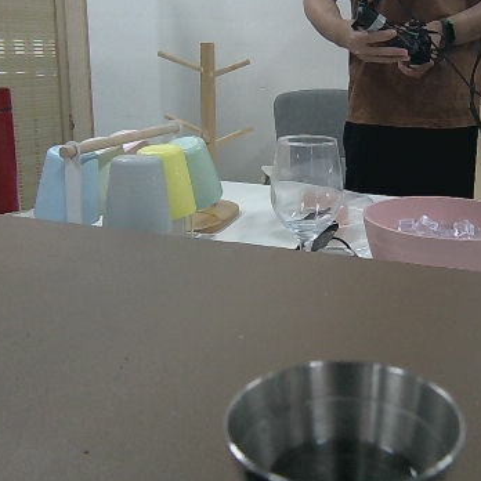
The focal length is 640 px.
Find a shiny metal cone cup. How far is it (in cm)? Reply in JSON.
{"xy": [344, 440], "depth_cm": 14.4}
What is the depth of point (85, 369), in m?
0.37
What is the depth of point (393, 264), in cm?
56.5
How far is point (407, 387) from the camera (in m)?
0.14
